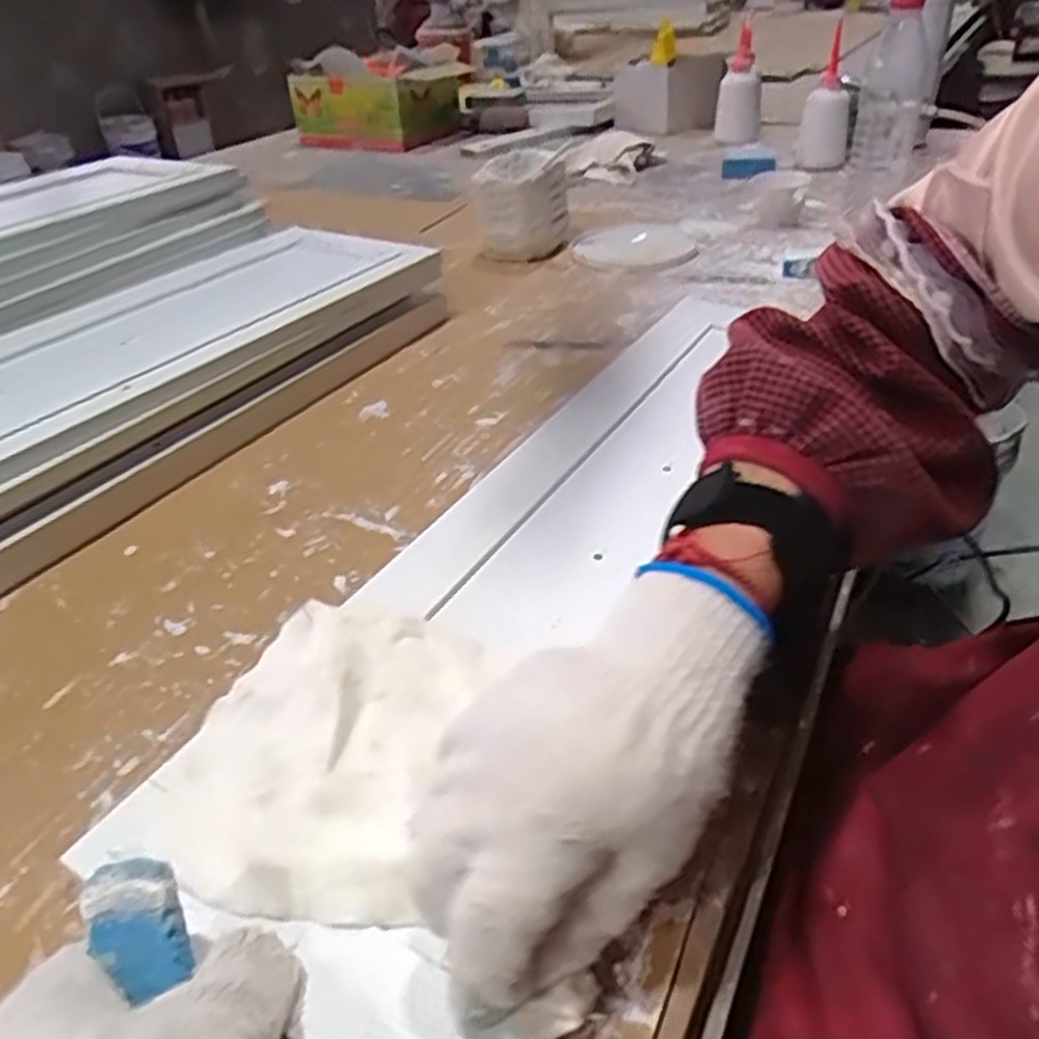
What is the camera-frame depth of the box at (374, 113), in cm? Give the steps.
Edges: (292, 111), (459, 115)
Actual span across the line of sight: about 29.1 cm
Apparent span = sqrt((459 - 292)^2 + (115 - 111)^2) = 167 px
Focal length: about 810 px
Distance from the camera = focal length * actual span / apparent span = 810 * 29.1 / 167 = 141.1 cm
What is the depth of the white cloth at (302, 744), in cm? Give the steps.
Edges: (367, 611), (270, 919)
Actual span across the line of sight: about 12.7 cm
Apparent span = sqrt((367 - 270)^2 + (919 - 611)^2) = 323 px
Distance from the camera = focal length * actual span / apparent span = 810 * 12.7 / 323 = 31.8 cm
